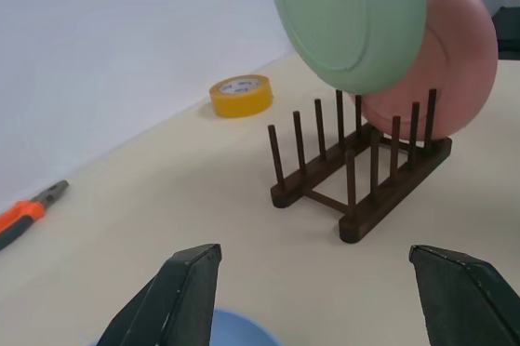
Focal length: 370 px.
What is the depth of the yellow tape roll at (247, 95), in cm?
62.5
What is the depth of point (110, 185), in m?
0.50
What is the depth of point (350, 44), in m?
0.32
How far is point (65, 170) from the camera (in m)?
0.55
